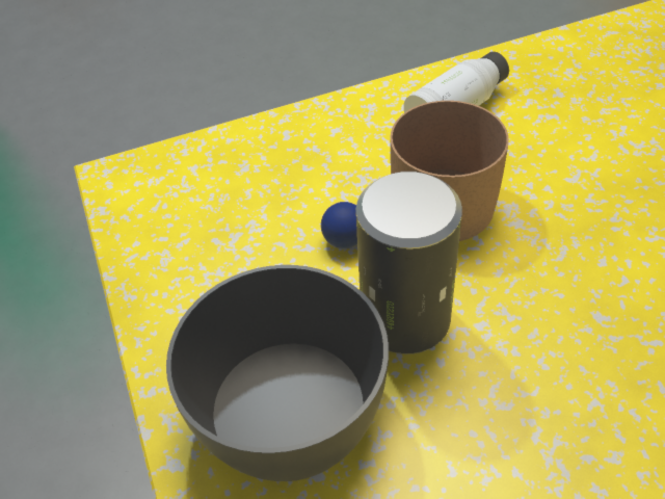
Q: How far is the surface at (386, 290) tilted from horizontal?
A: 90°
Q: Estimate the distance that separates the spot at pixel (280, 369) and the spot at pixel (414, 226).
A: 6.0 inches
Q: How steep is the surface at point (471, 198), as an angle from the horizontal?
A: 89°
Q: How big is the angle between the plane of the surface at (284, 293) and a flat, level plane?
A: 82°
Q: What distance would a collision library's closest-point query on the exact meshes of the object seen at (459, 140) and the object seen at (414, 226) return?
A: 1.8 inches
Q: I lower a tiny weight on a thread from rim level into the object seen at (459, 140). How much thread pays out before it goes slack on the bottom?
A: 2.8 inches
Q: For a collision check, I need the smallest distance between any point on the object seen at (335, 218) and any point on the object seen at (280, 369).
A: 3.0 inches
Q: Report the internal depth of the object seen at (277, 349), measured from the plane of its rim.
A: 2.7 inches
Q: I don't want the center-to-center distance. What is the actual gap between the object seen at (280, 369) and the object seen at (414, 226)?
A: 0.4 inches
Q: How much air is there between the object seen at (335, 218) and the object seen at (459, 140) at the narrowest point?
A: 1.1 inches
